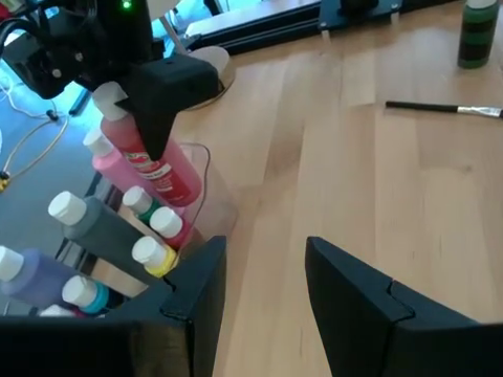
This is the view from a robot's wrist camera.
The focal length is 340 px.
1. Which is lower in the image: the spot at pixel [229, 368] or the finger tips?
The spot at pixel [229, 368].
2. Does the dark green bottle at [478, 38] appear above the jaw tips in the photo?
Yes.
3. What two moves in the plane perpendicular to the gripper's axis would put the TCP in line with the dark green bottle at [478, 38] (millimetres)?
Right by 272 mm, up by 90 mm.
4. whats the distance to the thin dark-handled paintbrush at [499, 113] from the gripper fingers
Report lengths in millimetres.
399 mm.
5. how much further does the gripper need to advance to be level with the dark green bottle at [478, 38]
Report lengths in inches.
13.0 in.
